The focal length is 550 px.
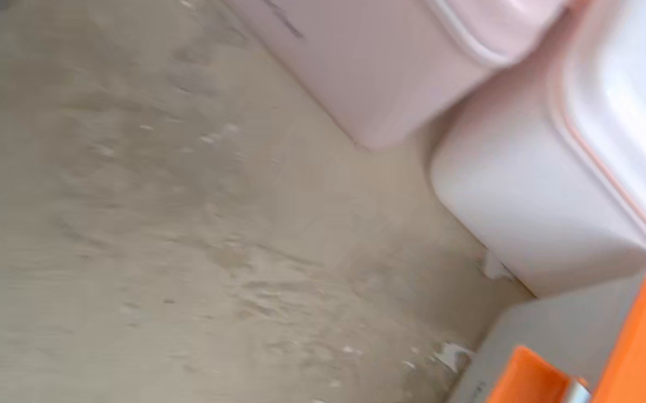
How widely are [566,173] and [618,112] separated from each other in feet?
0.149

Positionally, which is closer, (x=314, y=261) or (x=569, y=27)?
(x=569, y=27)

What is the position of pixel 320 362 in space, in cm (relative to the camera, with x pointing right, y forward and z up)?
(0.0, 31.3, -8.6)

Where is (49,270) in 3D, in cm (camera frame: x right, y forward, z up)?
(-11.8, 28.2, -3.2)

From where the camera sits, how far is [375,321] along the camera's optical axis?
0.333 m

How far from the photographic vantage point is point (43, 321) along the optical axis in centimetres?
27.6

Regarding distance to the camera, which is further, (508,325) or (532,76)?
(508,325)

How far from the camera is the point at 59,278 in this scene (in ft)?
0.928

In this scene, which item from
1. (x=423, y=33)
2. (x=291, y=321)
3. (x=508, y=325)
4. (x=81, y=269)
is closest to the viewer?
(x=423, y=33)

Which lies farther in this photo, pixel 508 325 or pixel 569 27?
pixel 508 325

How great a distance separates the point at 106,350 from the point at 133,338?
12 millimetres

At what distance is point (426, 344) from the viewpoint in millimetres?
340

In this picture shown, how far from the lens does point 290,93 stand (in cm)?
35.5

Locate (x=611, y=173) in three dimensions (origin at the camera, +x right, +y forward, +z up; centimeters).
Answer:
(14.3, 25.5, 1.4)

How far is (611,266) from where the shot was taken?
30.3 cm

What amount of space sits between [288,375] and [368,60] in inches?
6.38

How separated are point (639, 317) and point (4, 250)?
11.41 inches

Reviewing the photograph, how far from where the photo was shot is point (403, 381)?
1.078 feet

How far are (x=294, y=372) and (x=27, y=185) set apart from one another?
14.7cm

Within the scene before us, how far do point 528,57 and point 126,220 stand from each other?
0.712 feet

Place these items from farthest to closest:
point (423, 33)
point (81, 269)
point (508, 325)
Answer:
point (508, 325)
point (81, 269)
point (423, 33)

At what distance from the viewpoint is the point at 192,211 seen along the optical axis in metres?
0.313

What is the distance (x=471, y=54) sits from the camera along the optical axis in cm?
24.9
